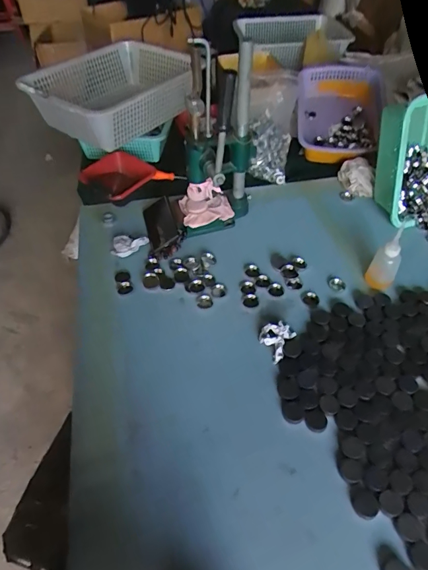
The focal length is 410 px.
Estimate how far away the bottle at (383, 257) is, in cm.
81.4
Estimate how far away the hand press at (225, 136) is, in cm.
85.7
